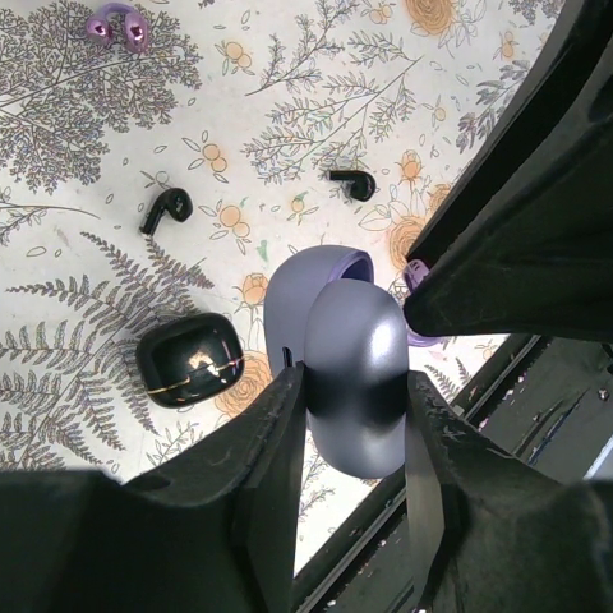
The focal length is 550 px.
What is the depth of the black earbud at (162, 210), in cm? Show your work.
Physical span ≈ 2.4 cm
Endpoints: (146, 218), (189, 199)
Span in pixels = √((189 − 146)² + (218 − 199)²) = 47 px
Depth = focal length × physical span ÷ span in pixels = 550 × 2.4 ÷ 47 = 28.1 cm
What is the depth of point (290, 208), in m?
0.333
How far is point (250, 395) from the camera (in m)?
0.322
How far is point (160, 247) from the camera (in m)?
0.295
